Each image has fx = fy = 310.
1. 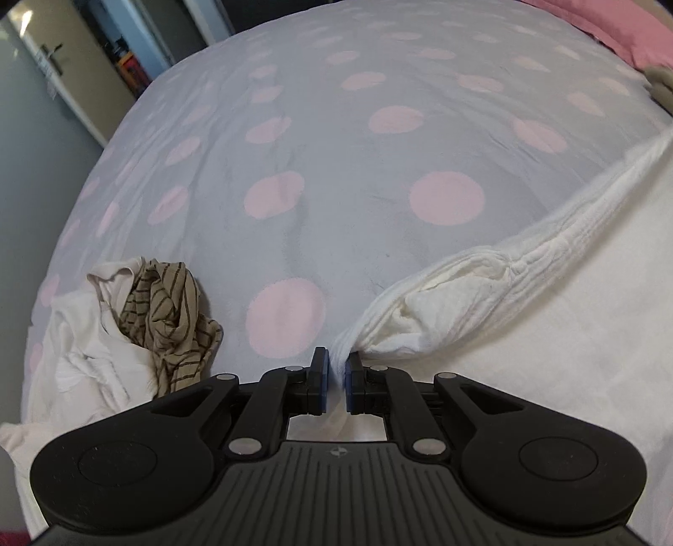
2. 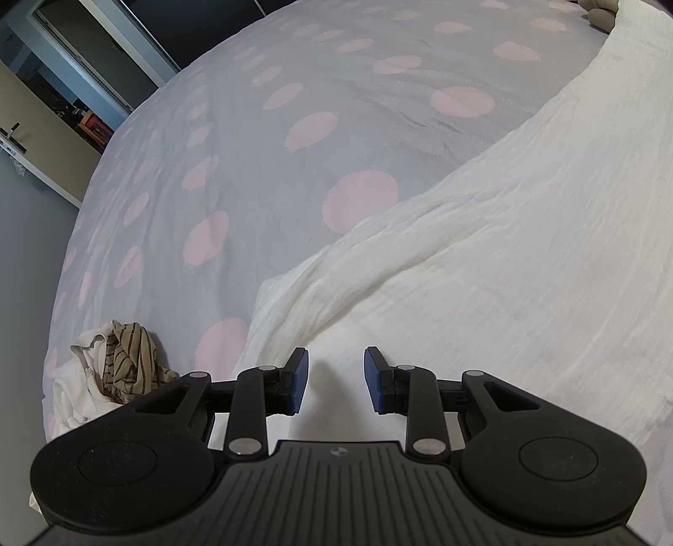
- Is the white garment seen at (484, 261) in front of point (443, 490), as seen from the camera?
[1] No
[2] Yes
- [1] No
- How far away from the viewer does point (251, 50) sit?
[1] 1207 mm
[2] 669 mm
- [2] 669 mm
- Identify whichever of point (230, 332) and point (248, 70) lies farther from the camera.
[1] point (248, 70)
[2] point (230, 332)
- [1] point (248, 70)
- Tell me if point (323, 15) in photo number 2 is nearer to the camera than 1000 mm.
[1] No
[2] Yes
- [2] Yes
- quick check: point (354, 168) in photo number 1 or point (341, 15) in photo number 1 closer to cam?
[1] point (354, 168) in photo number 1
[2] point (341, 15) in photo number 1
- [1] point (354, 168) in photo number 1
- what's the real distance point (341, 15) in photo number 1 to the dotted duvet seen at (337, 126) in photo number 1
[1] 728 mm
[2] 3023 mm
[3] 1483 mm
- [1] 728 mm
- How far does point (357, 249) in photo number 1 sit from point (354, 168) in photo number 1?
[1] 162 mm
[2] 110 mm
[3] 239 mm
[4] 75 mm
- [2] 110 mm
